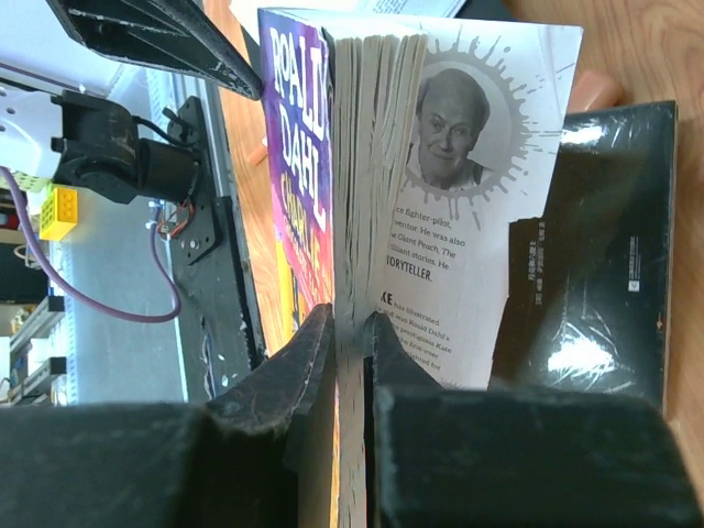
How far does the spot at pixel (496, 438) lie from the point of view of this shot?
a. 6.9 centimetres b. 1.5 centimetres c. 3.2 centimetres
c
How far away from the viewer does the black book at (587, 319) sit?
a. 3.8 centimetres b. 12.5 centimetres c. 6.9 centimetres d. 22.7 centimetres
d
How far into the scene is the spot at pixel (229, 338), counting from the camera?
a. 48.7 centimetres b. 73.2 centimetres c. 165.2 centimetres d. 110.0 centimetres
a
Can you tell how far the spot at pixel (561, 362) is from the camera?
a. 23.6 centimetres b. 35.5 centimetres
a
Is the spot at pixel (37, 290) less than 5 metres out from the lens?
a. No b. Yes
b
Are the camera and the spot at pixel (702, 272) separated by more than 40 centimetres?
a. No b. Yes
a
